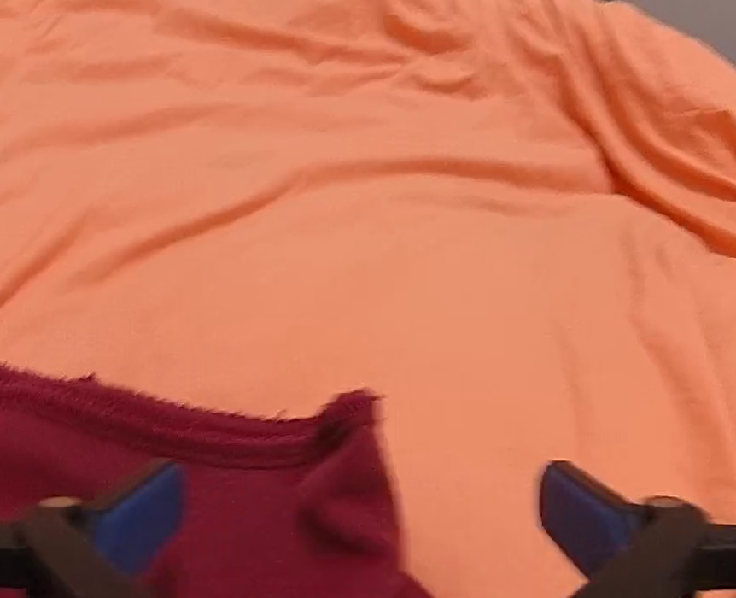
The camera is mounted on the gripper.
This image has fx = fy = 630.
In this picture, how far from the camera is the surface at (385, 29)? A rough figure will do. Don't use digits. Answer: sixty-seven centimetres
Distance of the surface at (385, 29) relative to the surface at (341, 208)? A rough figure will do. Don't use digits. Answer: thirty-six centimetres
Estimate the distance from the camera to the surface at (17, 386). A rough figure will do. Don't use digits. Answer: twenty-one centimetres
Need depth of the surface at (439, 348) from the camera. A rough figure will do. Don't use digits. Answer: thirty-two centimetres
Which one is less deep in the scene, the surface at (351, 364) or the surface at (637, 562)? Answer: the surface at (637, 562)
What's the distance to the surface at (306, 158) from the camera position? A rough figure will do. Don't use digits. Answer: forty-five centimetres
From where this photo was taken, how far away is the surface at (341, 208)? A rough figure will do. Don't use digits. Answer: forty-one centimetres
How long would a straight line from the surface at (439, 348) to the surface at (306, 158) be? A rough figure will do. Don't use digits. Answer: twenty centimetres
